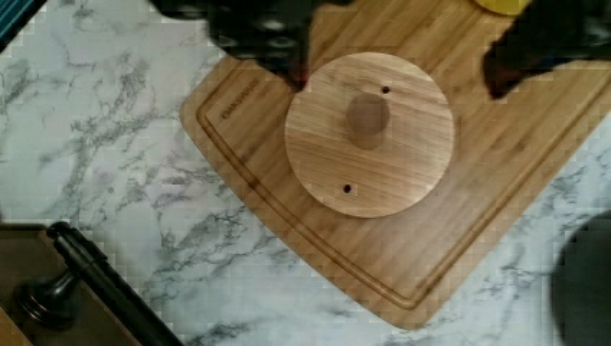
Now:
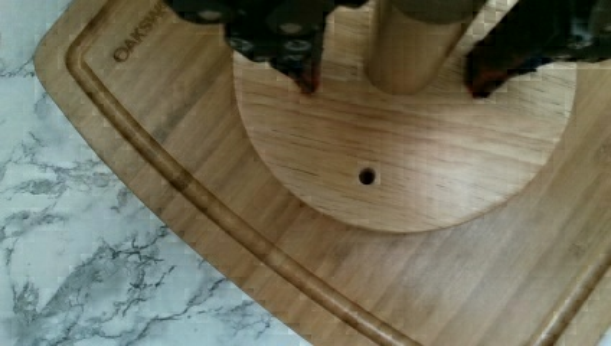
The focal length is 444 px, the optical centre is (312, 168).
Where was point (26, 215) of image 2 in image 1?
[169, 195]
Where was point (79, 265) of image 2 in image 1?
[197, 224]
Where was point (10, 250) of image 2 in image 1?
[160, 213]
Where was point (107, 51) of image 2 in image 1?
[218, 112]
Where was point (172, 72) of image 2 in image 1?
[252, 126]
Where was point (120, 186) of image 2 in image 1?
[220, 183]
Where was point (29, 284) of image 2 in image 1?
[170, 232]
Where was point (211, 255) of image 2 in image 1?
[267, 223]
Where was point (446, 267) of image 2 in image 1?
[386, 237]
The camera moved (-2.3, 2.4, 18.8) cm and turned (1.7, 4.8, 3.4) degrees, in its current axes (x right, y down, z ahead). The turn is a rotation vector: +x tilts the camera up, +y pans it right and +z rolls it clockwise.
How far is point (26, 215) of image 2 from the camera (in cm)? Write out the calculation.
Same point in image 1: (169, 195)
Lens distortion: small
Without the rotation = (169, 195) rotated by (-1.7, -4.8, -3.4) degrees = (129, 219)
Disparity in x = 129 - 26 = 103 px
Pixels from centre = 129 - 312 = -183 px
Depth = (focal length · move right - pixels from centre · move ahead) / disparity = (444 · (-2.3) - (-183) · 18.8) / 103 = (-1021.2 - (-3440.4)) / 103 = 2419.2 / 103 = 23.5 cm
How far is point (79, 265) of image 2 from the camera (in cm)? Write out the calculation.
Same point in image 1: (197, 224)
Lens distortion: small
Without the rotation = (197, 224) rotated by (-1.7, -4.8, -3.4) degrees = (160, 247)
Disparity in x = 160 - 79 = 81 px
Pixels from centre = 160 - 312 = -152 px
Depth = (focal length · move right - pixels from centre · move ahead) / disparity = (444 · (-2.3) - (-152) · 18.8) / 81 = (-1021.2 - (-2857.6)) / 81 = 1836.4 / 81 = 22.7 cm
